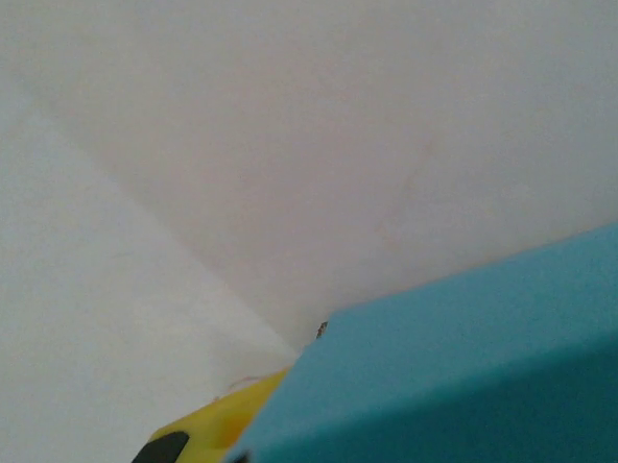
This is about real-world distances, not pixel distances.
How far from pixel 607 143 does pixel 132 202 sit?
189 mm

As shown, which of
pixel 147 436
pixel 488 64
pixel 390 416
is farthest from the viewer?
pixel 488 64

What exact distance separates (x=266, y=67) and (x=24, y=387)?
0.156m

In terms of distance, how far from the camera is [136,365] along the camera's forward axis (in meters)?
0.152

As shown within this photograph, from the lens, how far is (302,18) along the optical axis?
0.178 metres

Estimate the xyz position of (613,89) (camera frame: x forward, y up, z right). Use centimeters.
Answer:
(16.0, 5.7, 12.2)

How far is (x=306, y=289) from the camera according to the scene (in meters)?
0.153

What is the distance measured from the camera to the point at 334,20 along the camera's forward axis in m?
0.176

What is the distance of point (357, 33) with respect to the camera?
0.174 metres

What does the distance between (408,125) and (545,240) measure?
0.068m

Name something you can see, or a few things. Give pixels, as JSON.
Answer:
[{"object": "blue card", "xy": [484, 369]}]

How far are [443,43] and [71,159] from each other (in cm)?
16.3

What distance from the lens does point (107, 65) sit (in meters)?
0.180

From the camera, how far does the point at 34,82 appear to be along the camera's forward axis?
0.594 ft

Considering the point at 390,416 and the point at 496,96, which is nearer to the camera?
the point at 390,416

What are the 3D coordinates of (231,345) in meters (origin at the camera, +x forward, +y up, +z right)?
(0.151, -0.042, -0.028)

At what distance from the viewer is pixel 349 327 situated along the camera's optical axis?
144 millimetres
